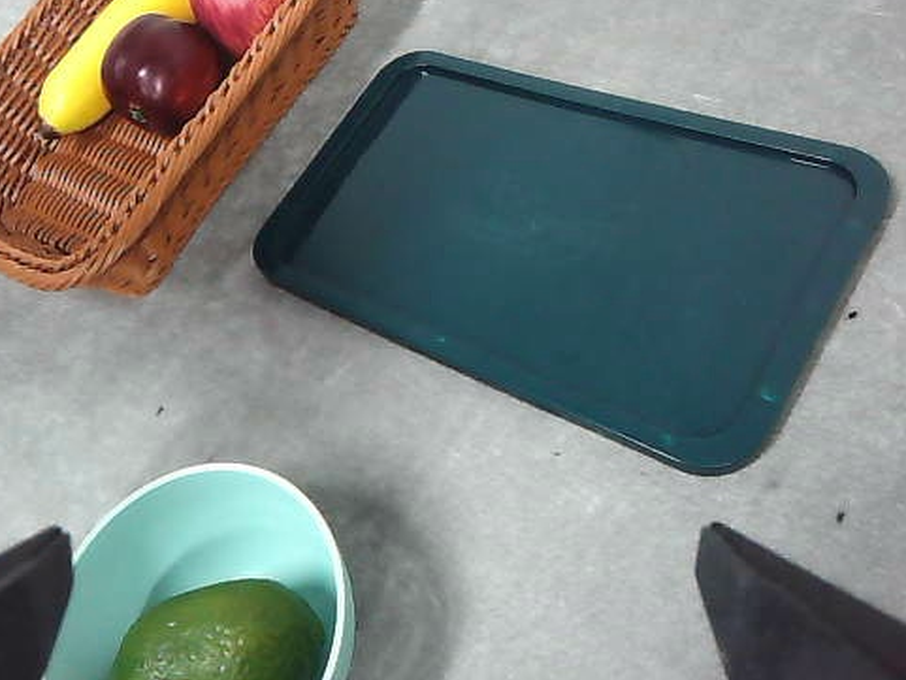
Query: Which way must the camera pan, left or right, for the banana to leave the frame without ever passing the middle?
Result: right
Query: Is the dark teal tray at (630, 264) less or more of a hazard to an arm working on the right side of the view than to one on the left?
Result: more
